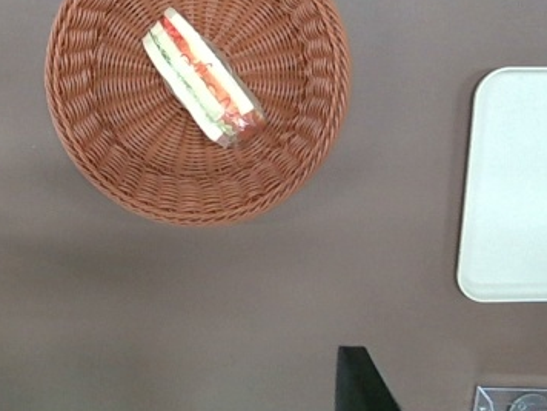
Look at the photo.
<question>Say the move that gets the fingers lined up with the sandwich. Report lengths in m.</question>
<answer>0.009 metres right; 0.066 metres up</answer>
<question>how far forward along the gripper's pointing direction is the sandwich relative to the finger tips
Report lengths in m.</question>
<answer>0.377 metres</answer>
